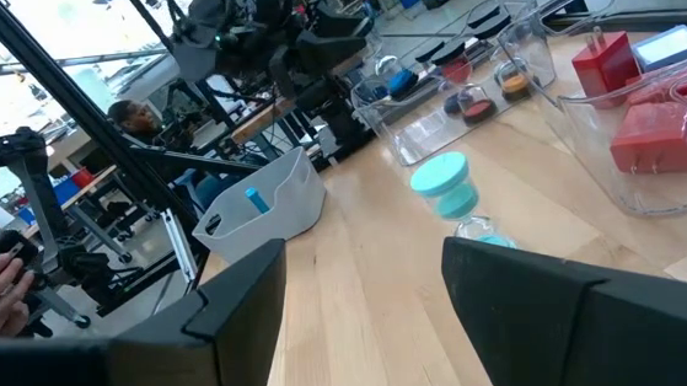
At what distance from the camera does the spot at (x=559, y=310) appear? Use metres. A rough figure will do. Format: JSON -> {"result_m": 0.06}
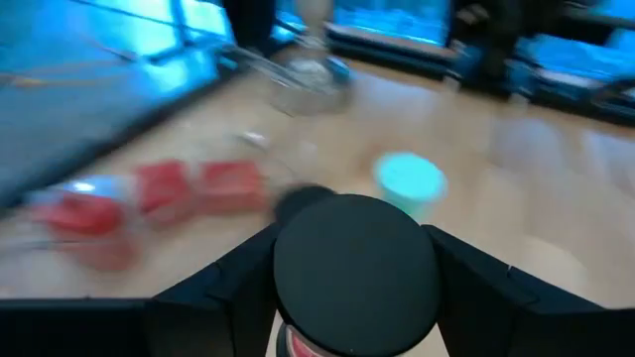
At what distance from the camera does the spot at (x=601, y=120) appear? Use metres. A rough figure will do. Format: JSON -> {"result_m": 0.49}
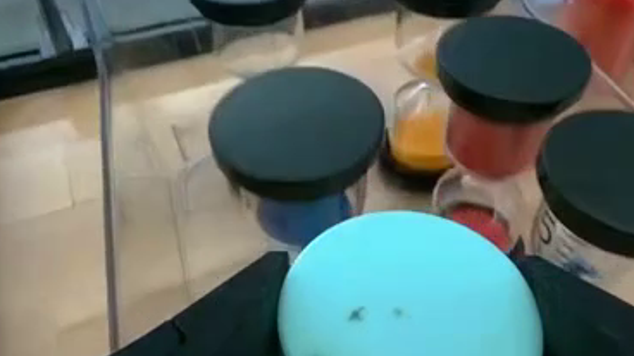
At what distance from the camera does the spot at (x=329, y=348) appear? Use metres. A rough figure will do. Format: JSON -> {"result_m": 0.09}
